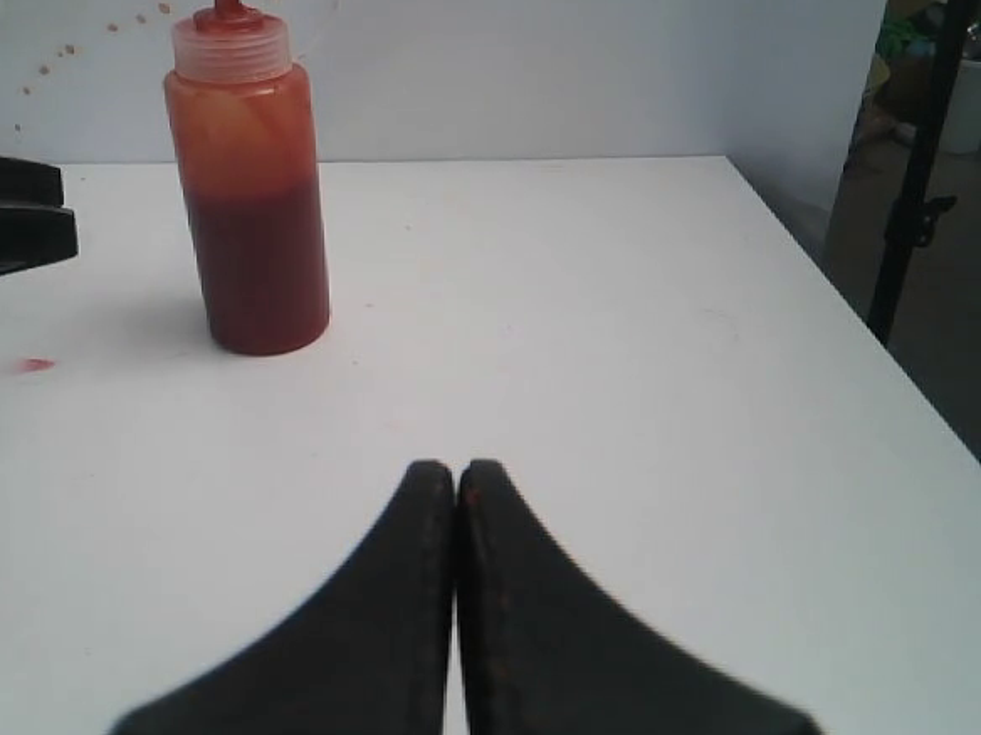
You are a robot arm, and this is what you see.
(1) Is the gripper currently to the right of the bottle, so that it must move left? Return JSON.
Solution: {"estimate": true}
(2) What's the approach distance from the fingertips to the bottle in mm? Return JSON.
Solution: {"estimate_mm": 337}
